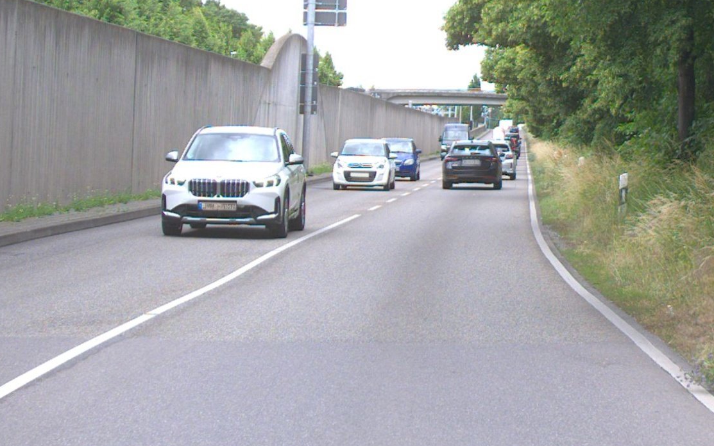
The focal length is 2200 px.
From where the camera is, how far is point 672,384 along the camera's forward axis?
44.3 feet

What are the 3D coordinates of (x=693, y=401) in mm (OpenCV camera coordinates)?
(1972, 1039, 12864)

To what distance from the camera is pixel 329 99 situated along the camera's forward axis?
243ft

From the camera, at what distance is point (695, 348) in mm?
15670

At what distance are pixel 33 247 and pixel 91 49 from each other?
10.5m

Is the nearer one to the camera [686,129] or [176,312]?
[176,312]

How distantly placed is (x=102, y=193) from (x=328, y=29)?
3653 centimetres

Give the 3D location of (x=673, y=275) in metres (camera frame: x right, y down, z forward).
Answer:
(3.26, 0.54, 22.58)

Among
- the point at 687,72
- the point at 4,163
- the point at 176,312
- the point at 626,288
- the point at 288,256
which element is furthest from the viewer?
the point at 687,72

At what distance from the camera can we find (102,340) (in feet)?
52.4

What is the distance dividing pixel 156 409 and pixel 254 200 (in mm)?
20335

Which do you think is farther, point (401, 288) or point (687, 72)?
point (687, 72)

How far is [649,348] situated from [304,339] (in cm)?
253

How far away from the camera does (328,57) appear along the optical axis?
243 ft

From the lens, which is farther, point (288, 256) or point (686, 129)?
point (686, 129)

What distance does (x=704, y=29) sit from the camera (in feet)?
115

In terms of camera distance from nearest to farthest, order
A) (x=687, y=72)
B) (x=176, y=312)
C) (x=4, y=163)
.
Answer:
1. (x=176, y=312)
2. (x=4, y=163)
3. (x=687, y=72)

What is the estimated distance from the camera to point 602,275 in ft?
77.9

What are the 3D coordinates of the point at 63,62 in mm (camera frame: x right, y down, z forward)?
(-4669, -2539, 35037)

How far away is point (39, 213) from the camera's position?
105 feet

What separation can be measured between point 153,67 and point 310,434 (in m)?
32.6

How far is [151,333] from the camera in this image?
655 inches

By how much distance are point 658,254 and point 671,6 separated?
12.4m
